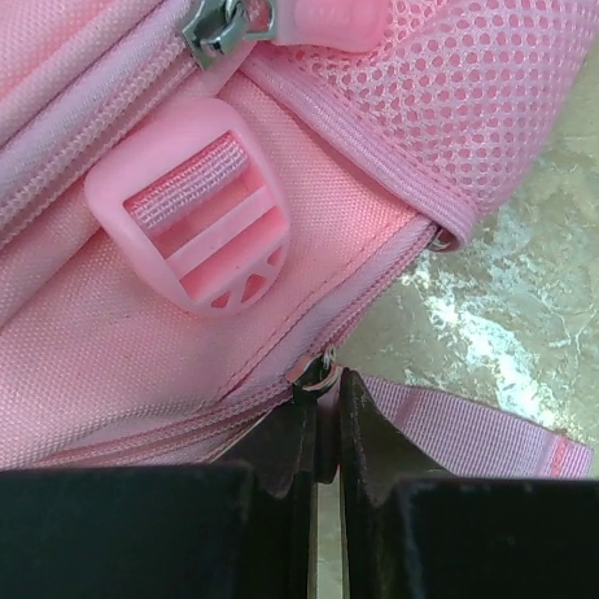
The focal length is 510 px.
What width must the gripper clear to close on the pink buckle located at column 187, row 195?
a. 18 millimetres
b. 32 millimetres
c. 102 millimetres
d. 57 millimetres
b. 32 millimetres
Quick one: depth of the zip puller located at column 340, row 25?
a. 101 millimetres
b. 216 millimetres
a. 101 millimetres
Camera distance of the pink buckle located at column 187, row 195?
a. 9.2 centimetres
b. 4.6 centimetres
a. 9.2 centimetres
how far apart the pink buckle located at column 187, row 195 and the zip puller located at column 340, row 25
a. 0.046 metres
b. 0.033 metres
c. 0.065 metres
a. 0.046 metres
